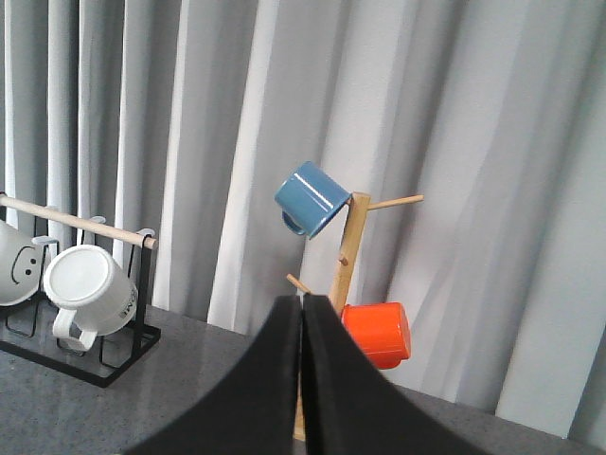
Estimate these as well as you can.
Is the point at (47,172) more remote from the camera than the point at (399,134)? yes
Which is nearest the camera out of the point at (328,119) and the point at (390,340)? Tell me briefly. I'd say the point at (390,340).
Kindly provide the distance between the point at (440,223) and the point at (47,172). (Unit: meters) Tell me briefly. Approximately 0.611 m.
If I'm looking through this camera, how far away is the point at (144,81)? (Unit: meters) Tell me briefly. The point at (144,81) sits about 0.694 m away.
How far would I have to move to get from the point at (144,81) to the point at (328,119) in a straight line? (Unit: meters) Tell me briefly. That's roughly 0.279 m.
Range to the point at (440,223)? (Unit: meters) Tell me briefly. Somewhere near 0.617 m.
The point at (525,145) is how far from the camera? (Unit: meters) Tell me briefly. I'd estimate 0.577 m.
